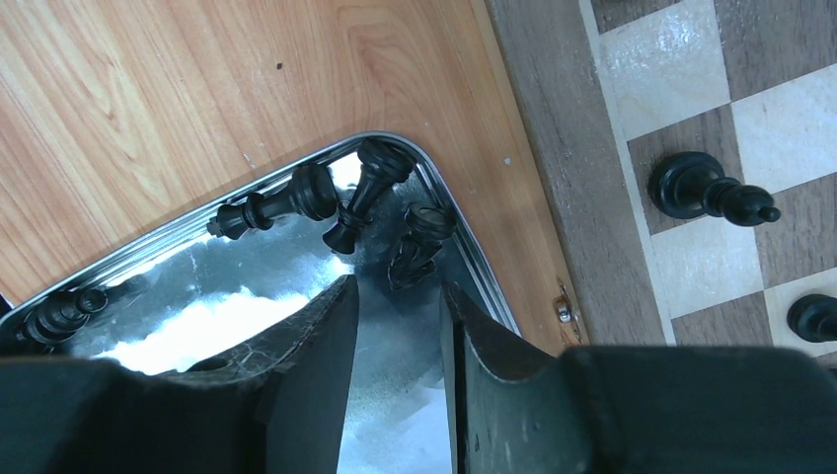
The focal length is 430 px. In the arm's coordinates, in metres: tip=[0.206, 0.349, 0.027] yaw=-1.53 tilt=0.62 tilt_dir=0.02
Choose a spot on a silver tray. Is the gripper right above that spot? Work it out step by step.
Silver tray: at (225, 285)
Going straight down, the gripper lands at: (398, 278)
Gap right in the picture ≈ -0.066 m
Gap up in the picture ≈ -0.004 m
Picture right, in the arm's axes = (cos(yaw), sin(yaw)) = (cos(-1.53), sin(-1.53)) = (0.041, -0.999)
Picture up, in the arm's axes = (-sin(yaw), cos(yaw)) = (0.999, 0.041)
Move = gap right × picture right + gap up × picture up = -0.066 × (0.041, -0.999) + (-0.004) × (0.999, 0.041) = (-0.007, 0.066) m
New position = tip + move = (0.206, 0.349) + (-0.007, 0.066) = (0.199, 0.415) m
Length of the move = √((-0.007)² + 0.066²) = 0.066 m
Lined up (within 0.02 m)? 0.066 ≥ 0.02, so no
